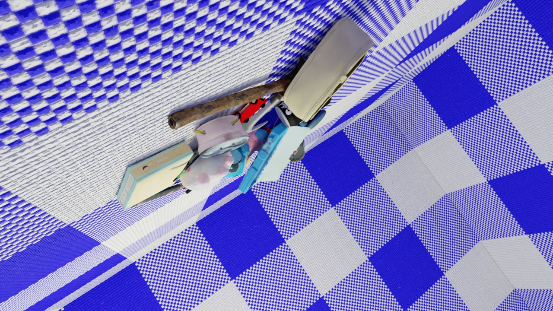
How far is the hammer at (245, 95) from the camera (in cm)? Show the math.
Opposite edges: (168, 124), (302, 65)
Real size across the line of sight ≈ 29.1 cm
Size in the image = sqrt((302 - 168)^2 + (124 - 65)^2) = 146 px
Focal length ≈ 400 px
Distance = focal length * real size / size in the image = 400 * 29.1 / 146 = 79.7 cm
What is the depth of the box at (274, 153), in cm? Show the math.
Opposite edges: (287, 127), (244, 193)
Real size across the line of sight ≈ 24.0 cm
Size in the image = sqrt((287 - 244)^2 + (193 - 127)^2) = 79 px
Distance = focal length * real size / size in the image = 400 * 24.0 / 79 = 121.5 cm
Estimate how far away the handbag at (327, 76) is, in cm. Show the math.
Opposite edges: (359, 27), (293, 114)
Real size across the line of sight ≈ 23.8 cm
Size in the image = sqrt((359 - 293)^2 + (114 - 27)^2) = 109 px
Distance = focal length * real size / size in the image = 400 * 23.8 / 109 = 87.3 cm
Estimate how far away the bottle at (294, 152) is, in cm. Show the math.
Opposite edges: (263, 127), (299, 157)
Real size across the line of sight ≈ 15.3 cm
Size in the image = sqrt((299 - 263)^2 + (157 - 127)^2) = 47 px
Distance = focal length * real size / size in the image = 400 * 15.3 / 47 = 130.2 cm
